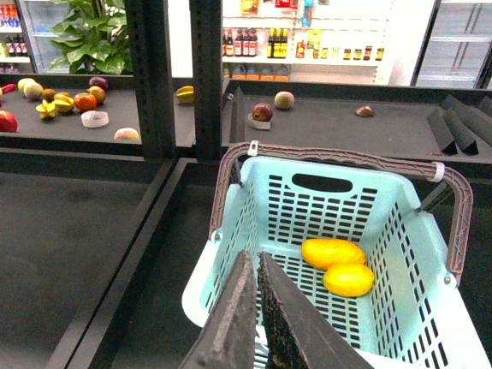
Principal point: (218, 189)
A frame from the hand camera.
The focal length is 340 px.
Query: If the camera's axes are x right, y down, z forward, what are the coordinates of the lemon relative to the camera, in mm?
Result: (223, 153, 581)
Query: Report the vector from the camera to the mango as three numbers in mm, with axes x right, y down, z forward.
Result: (211, 117, 623)
